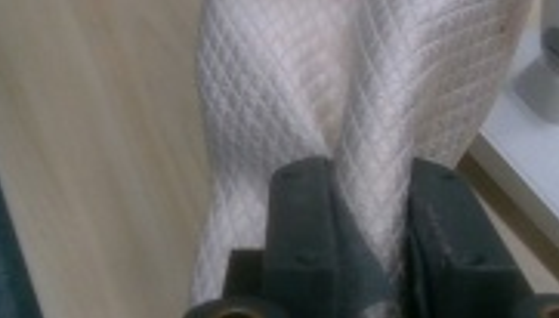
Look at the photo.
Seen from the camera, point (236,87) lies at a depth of 117 mm.
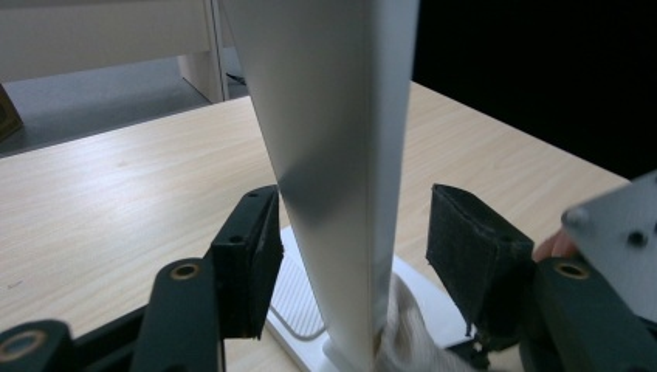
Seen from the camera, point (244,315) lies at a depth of 73 mm.
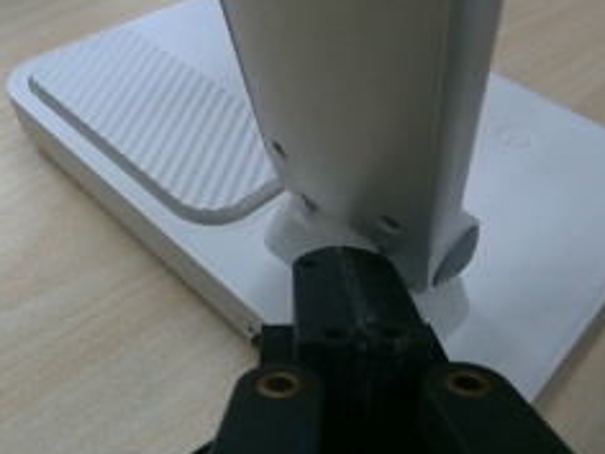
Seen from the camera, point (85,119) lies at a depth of 150 mm.
